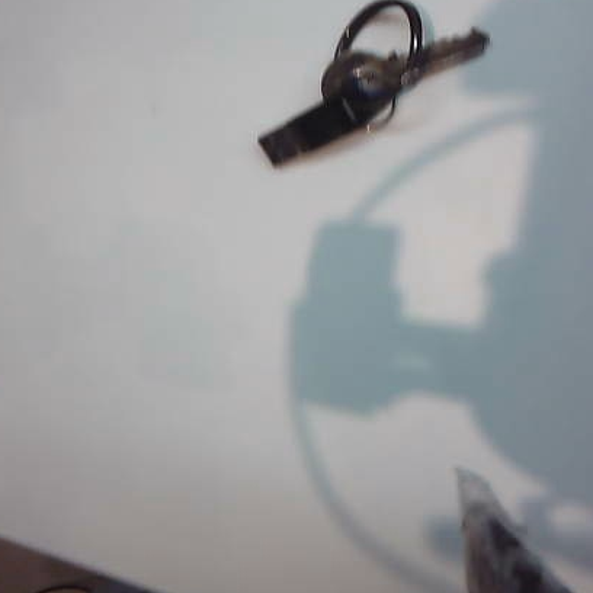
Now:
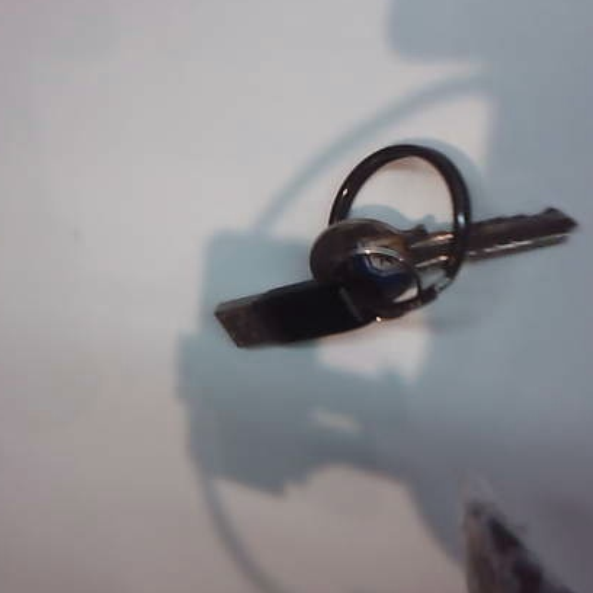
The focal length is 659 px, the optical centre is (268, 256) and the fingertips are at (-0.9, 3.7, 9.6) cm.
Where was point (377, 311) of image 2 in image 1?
[366, 110]
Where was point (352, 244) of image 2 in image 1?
[349, 69]
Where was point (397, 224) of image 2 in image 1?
[378, 54]
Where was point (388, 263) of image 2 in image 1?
[373, 81]
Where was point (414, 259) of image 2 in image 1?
[389, 76]
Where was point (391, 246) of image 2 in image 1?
[374, 68]
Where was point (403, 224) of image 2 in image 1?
[381, 55]
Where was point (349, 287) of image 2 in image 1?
[349, 97]
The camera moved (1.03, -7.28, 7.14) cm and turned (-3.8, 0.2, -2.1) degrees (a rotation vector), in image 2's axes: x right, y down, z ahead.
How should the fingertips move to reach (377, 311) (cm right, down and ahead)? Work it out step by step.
Same point in image 1: (366, 110)
Lens distortion: small
Without the rotation = (366, 110) rotated by (3.8, -0.2, 2.1) degrees = (371, 67)
Shift in y = 67 - 311 = -244 px
Pixels from centre = 67 - 256 = -189 px
Depth = (focal length * move down - pixels from centre * move ahead) / shift = (659 * (-7.28) - (-189) * 7.14) / (-244) = (-4797.52 - (-1349.46)) / (-244) = -3448.06 / (-244) = 14.1 cm
Right of the camera = (x - centre x) * depth / focal length = (377 - 268) * 14.1 / 659 = 2.3 cm
Down from the camera = (y - centre y) * depth / focal length = (311 - 256) * 14.1 / 659 = 1.2 cm
Offset = (right, down, depth) - fingertips = (2.3, 1.2, 14.1) - (-0.9, 3.7, 9.6) = (3.2, -2.5, 4.5) cm
Between the fingers? no
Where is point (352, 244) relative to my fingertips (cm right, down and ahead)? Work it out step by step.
Same point in image 1: (349, 69)
Lens distortion: small
Without the rotation = (349, 69) rotated by (3.8, -0.2, 2.1) degrees = (356, 24)
Shift in y = 24 - 244 = -220 px
Pixels from centre = 24 - 256 = -232 px
Depth = (focal length * move down - pixels from centre * move ahead) / shift = (659 * (-7.28) - (-232) * 7.14) / (-220) = (-4797.52 - (-1656.48)) / (-220) = -3141.04 / (-220) = 14.3 cm
Right of the camera = (x - centre x) * depth / focal length = (352 - 268) * 14.3 / 659 = 1.8 cm
Down from the camera = (y - centre y) * depth / focal length = (244 - 256) * 14.3 / 659 = -0.3 cm
Offset = (right, down, depth) - fingertips = (1.8, -0.3, 14.3) - (-0.9, 3.7, 9.6) = (2.7, -4.0, 4.7) cm
Between the fingers? no
